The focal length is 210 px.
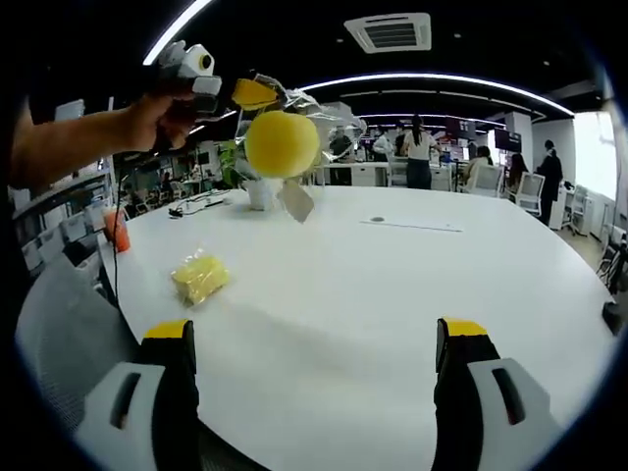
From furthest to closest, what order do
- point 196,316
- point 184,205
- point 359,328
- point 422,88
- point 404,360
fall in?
point 422,88 → point 184,205 → point 196,316 → point 359,328 → point 404,360

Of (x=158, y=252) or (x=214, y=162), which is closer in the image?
(x=158, y=252)

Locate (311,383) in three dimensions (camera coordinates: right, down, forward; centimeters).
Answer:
(-0.5, 14.6, 15.9)

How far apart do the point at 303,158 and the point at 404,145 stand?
287.8 centimetres

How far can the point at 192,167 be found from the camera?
203.42 inches

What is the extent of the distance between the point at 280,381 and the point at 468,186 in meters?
2.613

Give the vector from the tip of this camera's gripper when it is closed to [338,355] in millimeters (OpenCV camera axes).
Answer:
(12, 76, 62)

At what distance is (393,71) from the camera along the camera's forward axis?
9.282 feet

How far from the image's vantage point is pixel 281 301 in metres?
0.286

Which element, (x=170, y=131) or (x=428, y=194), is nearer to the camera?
(x=170, y=131)

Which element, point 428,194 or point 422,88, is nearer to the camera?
point 428,194

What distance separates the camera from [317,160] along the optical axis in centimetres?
20.8

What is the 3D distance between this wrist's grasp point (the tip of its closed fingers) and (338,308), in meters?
0.145

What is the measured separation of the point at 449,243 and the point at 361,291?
0.263 metres

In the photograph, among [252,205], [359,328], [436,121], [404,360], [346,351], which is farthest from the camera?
[436,121]

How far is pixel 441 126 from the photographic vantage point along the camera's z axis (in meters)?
4.725

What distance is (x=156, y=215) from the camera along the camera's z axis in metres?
1.127

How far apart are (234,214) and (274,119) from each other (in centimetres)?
70.9

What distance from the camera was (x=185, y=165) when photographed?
5114 mm

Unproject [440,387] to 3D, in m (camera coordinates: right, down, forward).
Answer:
(0.049, 0.062, 0.053)

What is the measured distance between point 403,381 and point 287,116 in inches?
11.31

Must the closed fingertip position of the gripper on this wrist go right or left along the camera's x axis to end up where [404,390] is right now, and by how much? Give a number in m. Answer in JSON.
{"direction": "right", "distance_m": 0.070}

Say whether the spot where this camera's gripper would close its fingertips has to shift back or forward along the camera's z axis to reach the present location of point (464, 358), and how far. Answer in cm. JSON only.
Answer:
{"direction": "back", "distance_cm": 7.1}

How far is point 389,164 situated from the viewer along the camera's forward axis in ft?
9.869

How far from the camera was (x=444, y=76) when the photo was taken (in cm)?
245.0

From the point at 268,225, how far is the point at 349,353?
0.509 metres

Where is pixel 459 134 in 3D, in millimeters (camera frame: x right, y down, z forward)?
(2241, -1509, 2398)
